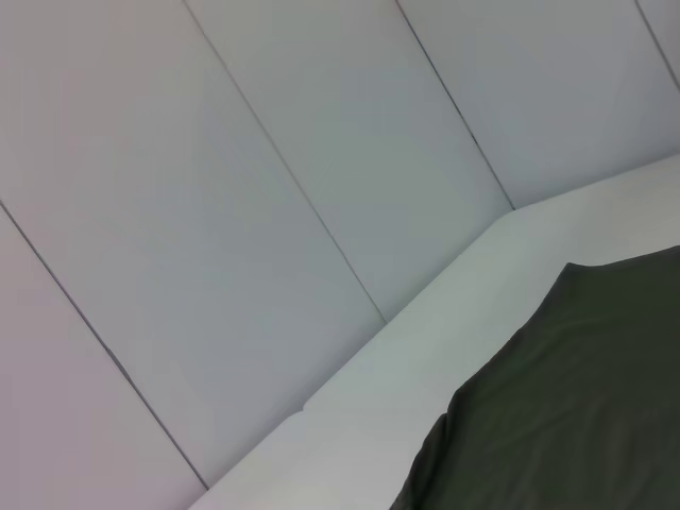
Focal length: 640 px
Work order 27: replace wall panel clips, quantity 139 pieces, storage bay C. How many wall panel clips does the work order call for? 139 pieces
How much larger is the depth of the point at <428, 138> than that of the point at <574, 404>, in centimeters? 63.3 centimeters
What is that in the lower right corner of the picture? It looks like a piece of dark green cloth, possibly a garment.
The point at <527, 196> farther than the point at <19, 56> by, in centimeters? 40.1 centimeters
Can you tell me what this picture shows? A tilted view of pale panels separated by thin dark lines, next to a white surface with a dark green cloth-like item on it.
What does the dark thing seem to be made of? Fabric
